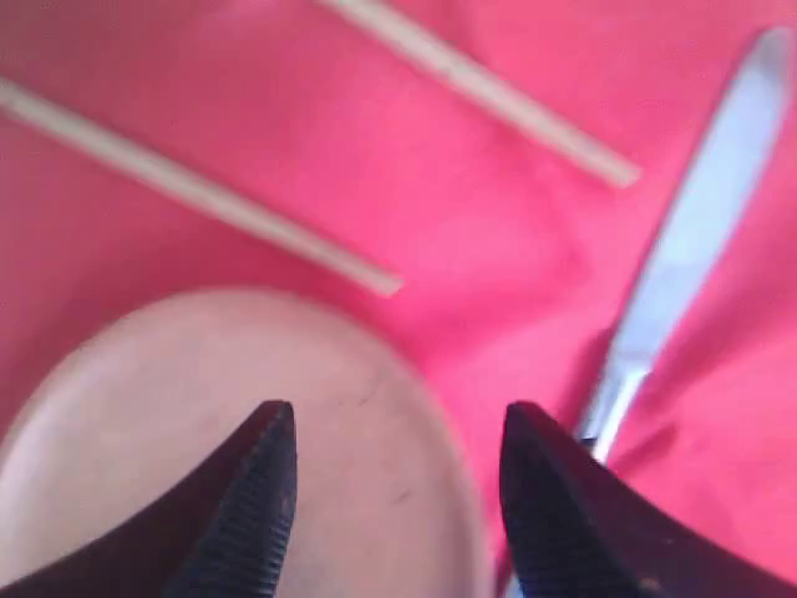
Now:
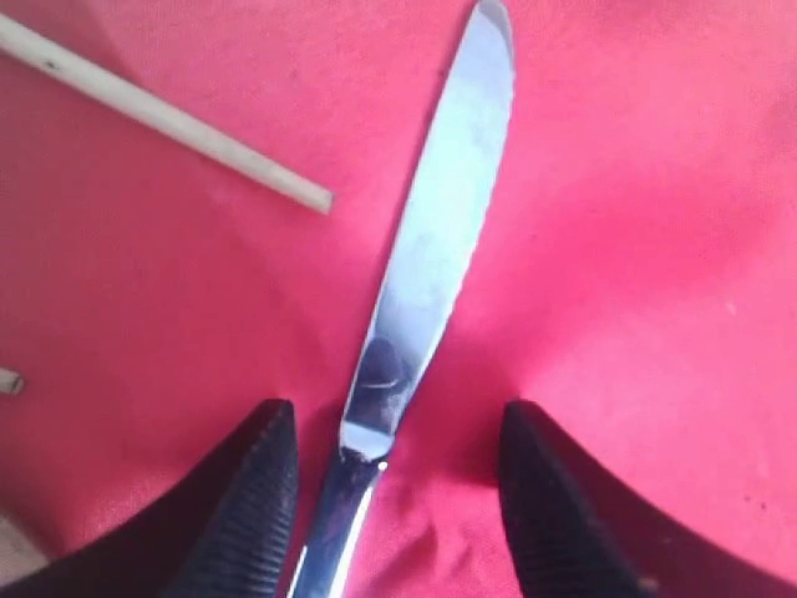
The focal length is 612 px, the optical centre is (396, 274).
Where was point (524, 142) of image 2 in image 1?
[777, 156]
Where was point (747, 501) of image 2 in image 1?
out of view
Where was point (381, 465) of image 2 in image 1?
[640, 380]
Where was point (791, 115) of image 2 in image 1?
out of view
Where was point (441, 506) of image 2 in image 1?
[684, 412]
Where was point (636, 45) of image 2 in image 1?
out of view
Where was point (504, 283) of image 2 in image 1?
[750, 260]
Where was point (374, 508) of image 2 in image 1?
[633, 405]
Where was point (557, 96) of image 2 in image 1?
out of view
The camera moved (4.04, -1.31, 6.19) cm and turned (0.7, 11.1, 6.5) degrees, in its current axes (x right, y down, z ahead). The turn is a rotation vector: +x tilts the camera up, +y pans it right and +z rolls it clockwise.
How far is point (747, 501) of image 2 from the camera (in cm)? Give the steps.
In image 1: out of view, so can't triangulate
Depth by eye ≈ 12.5 cm
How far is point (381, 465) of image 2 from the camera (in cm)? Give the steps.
In image 1: (640, 380)
Lens distortion: small
With the camera's turn undone = (640, 380) rotated by (-0.7, -11.1, -6.5) degrees = (522, 361)
Disparity in x = 522 - 381 = 141 px
Pixels from centre = 522 - 396 = 126 px
Depth = (focal length * move right - pixels from centre * move ahead) / disparity = (612 * 4.04 - 126 * 6.19) / 141 = (2472.48 - 779.94) / 141 = 1692.54 / 141 = 12.0 cm
